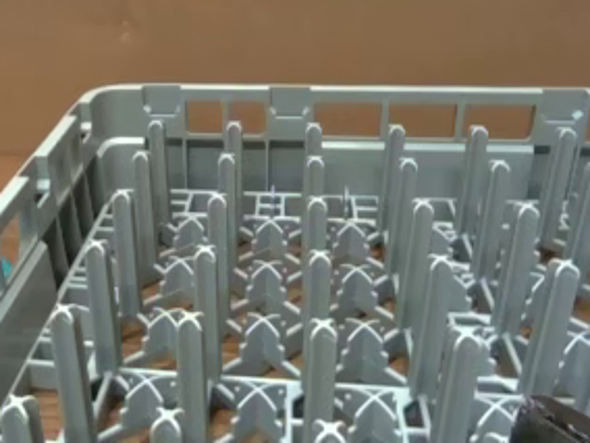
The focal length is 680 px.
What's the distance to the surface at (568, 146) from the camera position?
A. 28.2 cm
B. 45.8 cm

B.

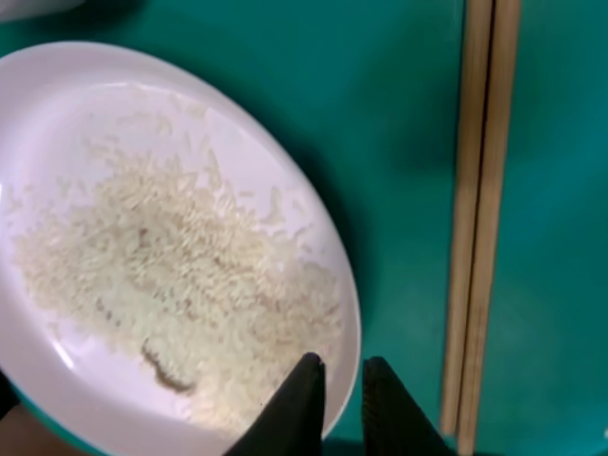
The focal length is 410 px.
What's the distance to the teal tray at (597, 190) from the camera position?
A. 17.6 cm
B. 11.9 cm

B.

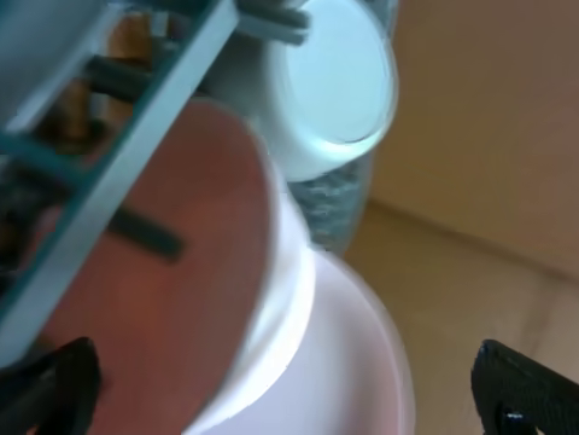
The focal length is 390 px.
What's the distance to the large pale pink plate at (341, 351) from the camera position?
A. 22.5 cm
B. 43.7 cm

A.

